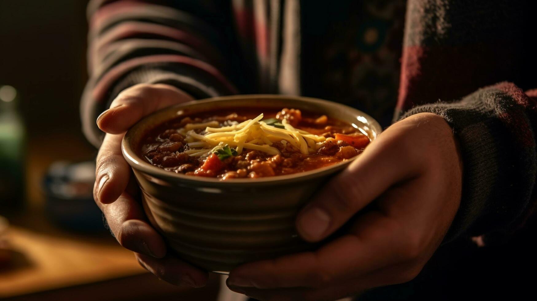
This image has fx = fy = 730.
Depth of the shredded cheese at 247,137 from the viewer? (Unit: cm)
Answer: I'd estimate 45 cm.
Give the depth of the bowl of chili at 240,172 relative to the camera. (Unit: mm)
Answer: The camera is 417 mm from the bowl of chili at 240,172.
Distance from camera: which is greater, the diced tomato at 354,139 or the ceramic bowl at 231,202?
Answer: The diced tomato is the farther one.
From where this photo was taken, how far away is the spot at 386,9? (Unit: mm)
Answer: It's 599 mm away.
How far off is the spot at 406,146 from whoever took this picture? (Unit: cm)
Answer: Depth: 40 cm.
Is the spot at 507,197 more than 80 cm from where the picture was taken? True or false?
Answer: false
